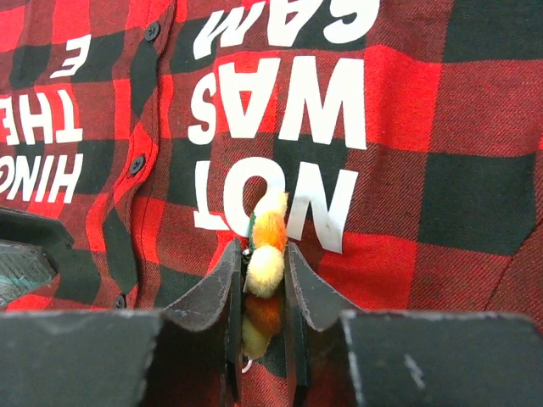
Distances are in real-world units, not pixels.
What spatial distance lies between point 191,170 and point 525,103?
5.95 inches

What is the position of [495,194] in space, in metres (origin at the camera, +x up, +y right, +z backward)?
(0.004, 0.084, -0.123)

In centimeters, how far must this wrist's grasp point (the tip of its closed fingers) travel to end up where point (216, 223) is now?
3.1

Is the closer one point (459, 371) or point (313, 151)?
point (459, 371)

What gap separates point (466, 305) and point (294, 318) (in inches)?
3.40

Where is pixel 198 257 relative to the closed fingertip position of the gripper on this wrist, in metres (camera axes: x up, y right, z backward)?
(-0.007, -0.035, -0.025)

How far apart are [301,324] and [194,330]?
0.029m

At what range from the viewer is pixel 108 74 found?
0.214 meters

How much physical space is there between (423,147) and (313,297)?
8.7 centimetres

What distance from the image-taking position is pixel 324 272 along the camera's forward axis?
0.487ft

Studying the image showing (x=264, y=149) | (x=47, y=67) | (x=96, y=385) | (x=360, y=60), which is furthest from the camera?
(x=47, y=67)

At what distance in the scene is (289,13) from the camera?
0.160 meters

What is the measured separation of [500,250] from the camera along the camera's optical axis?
0.119m

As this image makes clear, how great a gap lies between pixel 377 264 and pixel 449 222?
0.032 metres

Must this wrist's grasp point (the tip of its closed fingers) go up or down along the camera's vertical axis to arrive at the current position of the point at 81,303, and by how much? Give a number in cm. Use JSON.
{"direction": "down", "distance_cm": 4.1}

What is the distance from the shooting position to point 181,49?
0.622ft

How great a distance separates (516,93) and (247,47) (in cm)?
11.5

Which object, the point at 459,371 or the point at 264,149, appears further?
the point at 264,149

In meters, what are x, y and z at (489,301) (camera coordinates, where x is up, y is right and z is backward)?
(-0.035, 0.080, -0.120)

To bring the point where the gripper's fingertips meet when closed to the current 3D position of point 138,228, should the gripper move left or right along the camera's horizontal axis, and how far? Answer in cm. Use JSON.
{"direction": "left", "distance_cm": 7.2}

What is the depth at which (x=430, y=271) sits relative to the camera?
5.11 inches

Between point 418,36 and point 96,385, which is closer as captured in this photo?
point 96,385

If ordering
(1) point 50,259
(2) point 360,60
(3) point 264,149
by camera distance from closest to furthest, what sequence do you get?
(1) point 50,259 < (2) point 360,60 < (3) point 264,149

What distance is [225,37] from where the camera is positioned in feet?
0.556

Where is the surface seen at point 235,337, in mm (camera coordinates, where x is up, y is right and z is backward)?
(-29, -8, -73)

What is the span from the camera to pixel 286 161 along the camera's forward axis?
0.155 m

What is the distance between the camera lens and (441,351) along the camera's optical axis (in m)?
0.032
